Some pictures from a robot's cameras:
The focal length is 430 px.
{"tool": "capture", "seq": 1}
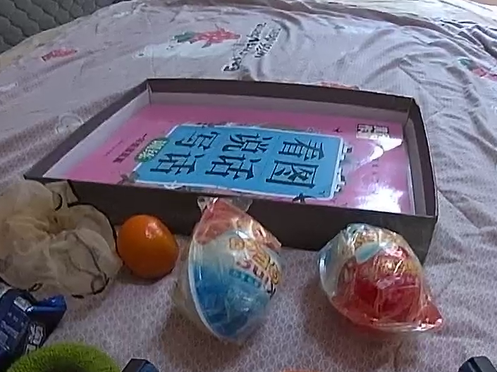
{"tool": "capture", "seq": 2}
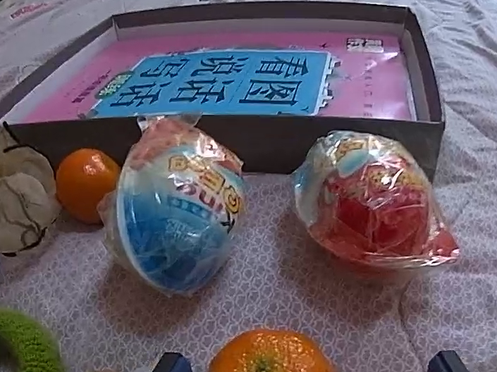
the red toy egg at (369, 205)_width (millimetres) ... 47
